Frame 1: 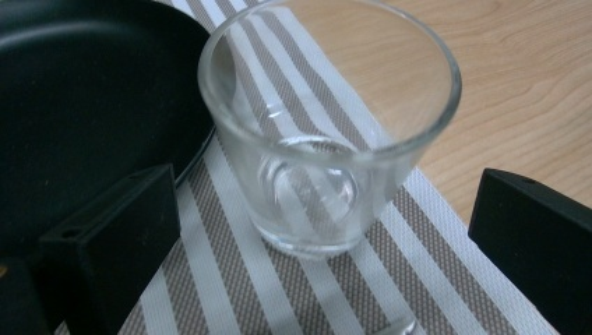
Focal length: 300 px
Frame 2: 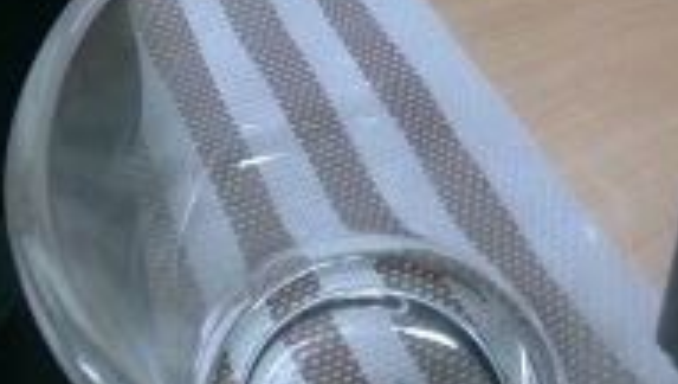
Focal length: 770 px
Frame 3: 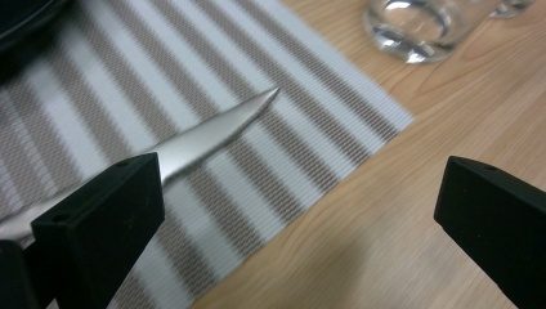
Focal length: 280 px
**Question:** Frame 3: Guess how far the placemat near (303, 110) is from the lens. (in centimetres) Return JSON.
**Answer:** {"answer_cm": 14.9}

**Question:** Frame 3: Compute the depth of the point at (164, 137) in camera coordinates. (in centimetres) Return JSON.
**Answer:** {"answer_cm": 13.4}

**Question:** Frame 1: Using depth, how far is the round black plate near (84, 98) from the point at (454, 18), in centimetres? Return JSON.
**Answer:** {"answer_cm": 28.1}

